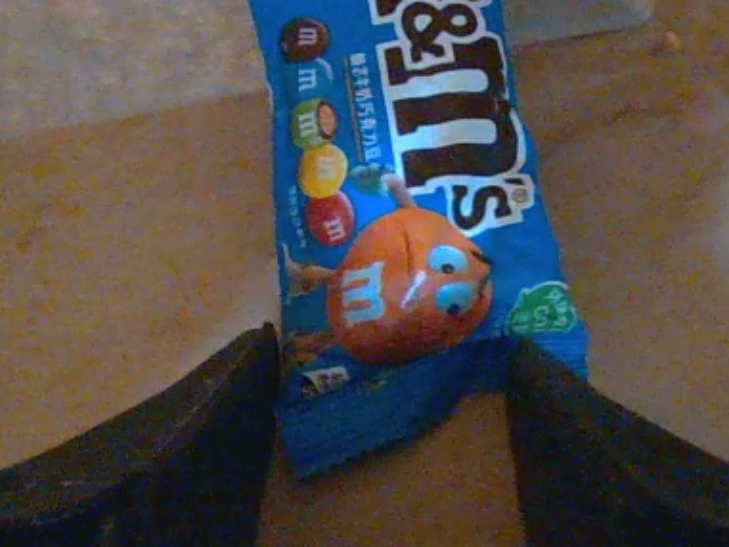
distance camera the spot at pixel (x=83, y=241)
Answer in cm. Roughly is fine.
18
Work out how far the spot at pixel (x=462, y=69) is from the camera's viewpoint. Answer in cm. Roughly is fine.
14
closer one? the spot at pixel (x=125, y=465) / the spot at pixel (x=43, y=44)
spot at pixel (x=125, y=465)
